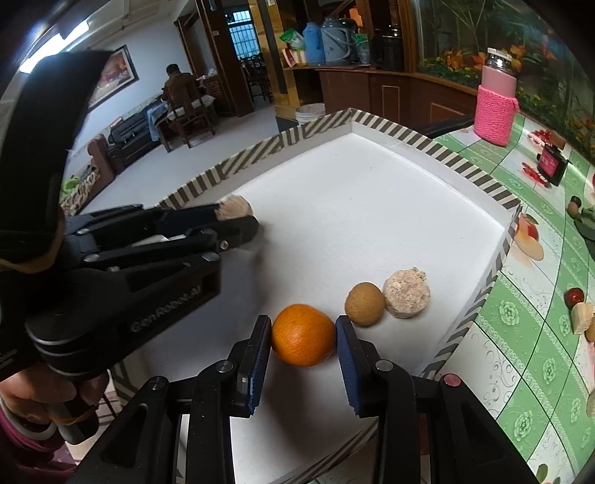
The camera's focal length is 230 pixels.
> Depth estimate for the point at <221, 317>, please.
14.7 centimetres
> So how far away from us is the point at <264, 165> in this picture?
21.5 centimetres
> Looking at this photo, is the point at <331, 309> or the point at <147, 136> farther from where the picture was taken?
the point at <147, 136>
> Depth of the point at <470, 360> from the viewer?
10.6 centimetres
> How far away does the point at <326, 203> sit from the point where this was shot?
19.2 centimetres
